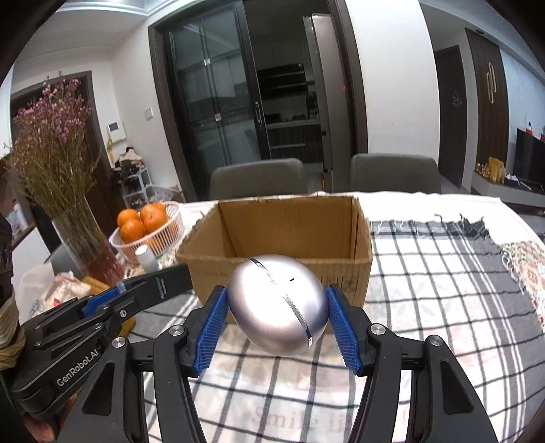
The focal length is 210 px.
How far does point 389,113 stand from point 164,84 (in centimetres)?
174.1

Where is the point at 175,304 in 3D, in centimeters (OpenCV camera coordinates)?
(-19.6, 13.6, 36.3)

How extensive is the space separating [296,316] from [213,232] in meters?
0.269

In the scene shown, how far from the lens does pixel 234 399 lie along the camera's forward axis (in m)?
0.208

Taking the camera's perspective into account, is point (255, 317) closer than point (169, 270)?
Yes

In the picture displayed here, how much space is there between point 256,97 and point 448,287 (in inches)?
60.48

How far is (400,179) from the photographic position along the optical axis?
0.634 m

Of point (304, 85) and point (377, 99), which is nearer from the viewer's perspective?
point (377, 99)

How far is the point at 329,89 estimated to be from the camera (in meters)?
1.258

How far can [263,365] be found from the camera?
249 millimetres

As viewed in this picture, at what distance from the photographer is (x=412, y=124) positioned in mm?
1067

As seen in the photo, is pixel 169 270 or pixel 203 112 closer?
pixel 169 270

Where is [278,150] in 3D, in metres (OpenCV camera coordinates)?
(0.039, -1.368, 3.234)

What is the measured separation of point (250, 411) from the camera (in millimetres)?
192

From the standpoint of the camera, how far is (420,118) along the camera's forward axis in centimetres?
102.0

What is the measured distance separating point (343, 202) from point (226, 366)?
297mm

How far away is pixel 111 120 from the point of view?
4.253 feet
